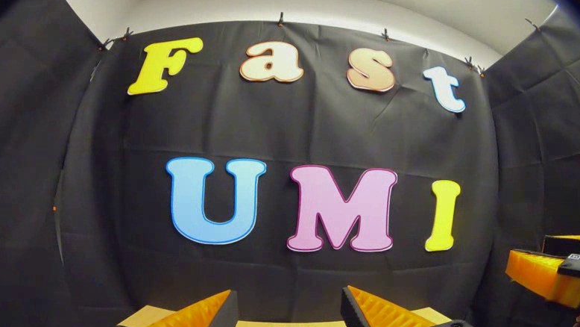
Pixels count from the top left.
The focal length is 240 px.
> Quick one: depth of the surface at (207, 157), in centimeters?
77.3 cm
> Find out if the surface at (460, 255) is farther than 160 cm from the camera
no
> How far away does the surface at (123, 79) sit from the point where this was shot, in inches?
31.8 in
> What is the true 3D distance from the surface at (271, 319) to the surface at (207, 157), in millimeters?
686 mm
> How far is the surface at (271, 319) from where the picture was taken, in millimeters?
664 mm
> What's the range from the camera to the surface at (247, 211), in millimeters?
745 mm
